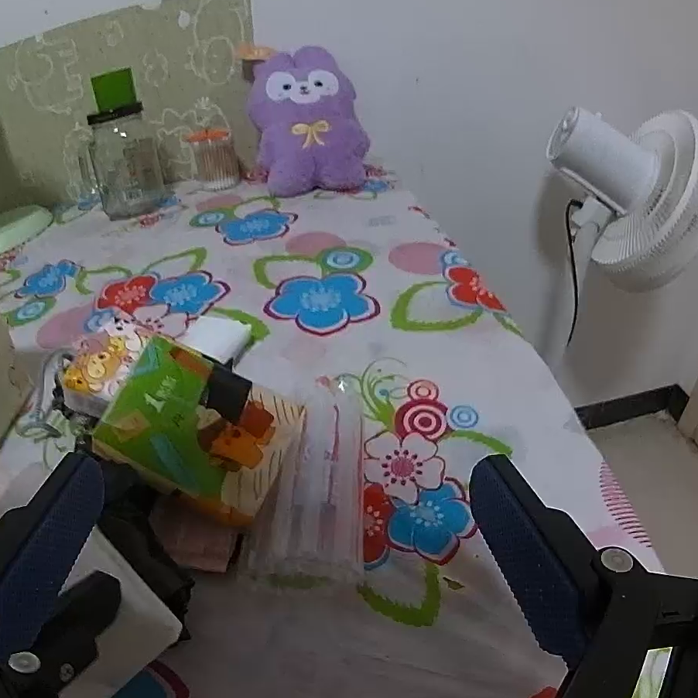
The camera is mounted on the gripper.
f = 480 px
Q1. Would moving the box located at column 205, row 433 left or right bring it to the horizontal centre of the image?
A1. right

Q2. From what you can see, is the box located at column 205, row 433 too wide to fit between fingers opened to 10 centimetres? Write 1 for yes and 0 for no.
A2. 0

Q3. Tell me whether the box located at column 205, row 433 needs to go down or up in the image to reach the white floor fan located at column 657, row 186.
A3. up

